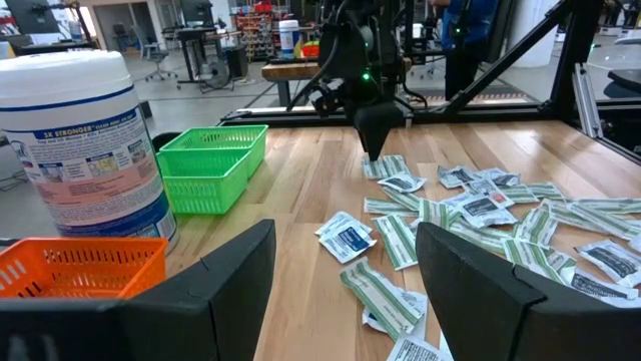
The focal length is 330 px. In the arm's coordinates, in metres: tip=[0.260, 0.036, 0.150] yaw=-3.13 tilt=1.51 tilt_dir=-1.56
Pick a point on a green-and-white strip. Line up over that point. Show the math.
Green-and-white strip: pixel (397, 316)
Going straight down, the gripper lands: below the image
Offset right in the image ~ 0.041 m
Offset up in the image ~ 0.115 m
Image right, in the arm's axes = (cos(yaw), sin(yaw)) = (cos(-3.13), sin(-3.13)) = (-1.000, -0.012)
Image up, in the arm's axes = (-sin(yaw), cos(yaw)) = (0.012, -1.000)
Move = offset right * image right + offset up * image up = 0.041 * (-1.000, -0.012) + 0.115 * (0.012, -1.000) = (-0.040, -0.115) m
Goal = tip + move = (0.260, 0.036) + (-0.040, -0.115) = (0.220, -0.079) m
Distance to move = sqrt((-0.040)**2 + (-0.115)**2) = 0.122 m
Already lined up (within 0.02 m)? 0.122 >= 0.02, so no
